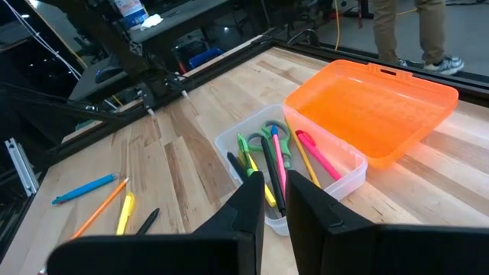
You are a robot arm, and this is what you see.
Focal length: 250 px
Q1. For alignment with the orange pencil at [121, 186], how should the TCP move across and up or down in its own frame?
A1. 9.9 inches to the left / 7.5 inches down

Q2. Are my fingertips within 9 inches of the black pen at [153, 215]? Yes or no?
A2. no

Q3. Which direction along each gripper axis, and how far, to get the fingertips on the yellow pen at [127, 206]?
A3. 8.1 inches to the left / 7.4 inches down / 9.3 inches forward

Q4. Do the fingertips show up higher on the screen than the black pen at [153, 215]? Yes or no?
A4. yes

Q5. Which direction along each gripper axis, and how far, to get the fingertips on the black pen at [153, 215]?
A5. 6.0 inches to the left / 7.1 inches down / 8.1 inches forward

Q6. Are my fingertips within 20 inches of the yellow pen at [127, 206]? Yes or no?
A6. yes

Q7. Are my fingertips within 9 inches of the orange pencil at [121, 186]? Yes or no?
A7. no

